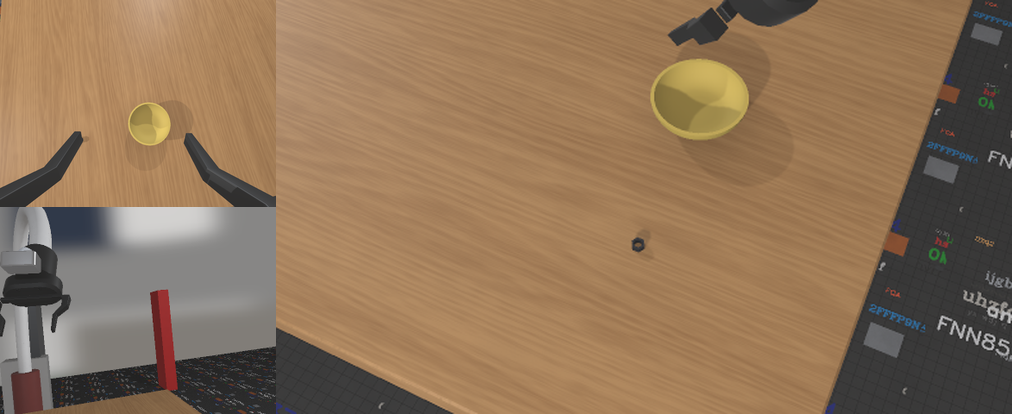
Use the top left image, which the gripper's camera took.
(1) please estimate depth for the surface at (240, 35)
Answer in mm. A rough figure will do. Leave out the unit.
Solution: 322
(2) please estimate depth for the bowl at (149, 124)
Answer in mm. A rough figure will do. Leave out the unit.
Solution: 255
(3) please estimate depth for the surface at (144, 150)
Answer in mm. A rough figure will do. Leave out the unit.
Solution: 247
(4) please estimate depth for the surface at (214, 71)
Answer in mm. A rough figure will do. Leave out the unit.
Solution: 295
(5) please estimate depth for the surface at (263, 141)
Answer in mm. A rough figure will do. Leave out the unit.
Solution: 264
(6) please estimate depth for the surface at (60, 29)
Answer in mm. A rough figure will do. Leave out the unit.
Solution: 298
